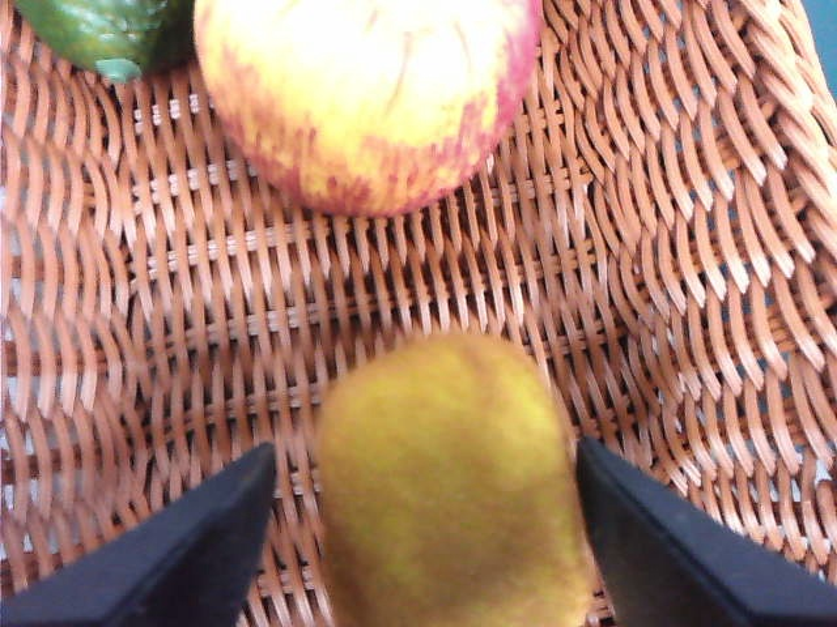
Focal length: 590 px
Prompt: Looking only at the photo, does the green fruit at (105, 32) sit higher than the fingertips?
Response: yes

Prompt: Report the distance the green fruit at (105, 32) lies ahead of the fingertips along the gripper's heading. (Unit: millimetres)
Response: 43

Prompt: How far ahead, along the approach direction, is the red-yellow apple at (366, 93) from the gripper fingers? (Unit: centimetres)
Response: 0.6

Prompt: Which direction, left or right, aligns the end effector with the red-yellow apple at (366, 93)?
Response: left

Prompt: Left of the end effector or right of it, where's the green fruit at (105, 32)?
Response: left

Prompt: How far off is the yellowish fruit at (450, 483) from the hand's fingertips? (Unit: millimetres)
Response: 19

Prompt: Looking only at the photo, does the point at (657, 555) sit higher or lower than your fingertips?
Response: lower

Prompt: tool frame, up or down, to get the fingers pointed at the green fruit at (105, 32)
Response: up

